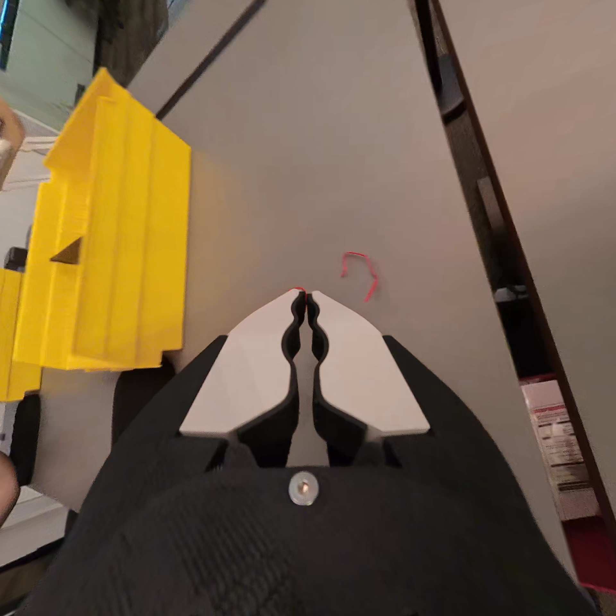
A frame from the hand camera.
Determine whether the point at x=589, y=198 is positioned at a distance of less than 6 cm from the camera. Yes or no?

No.

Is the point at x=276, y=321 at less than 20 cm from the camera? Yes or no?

Yes.

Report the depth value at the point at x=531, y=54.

Approx. 17.3 cm.

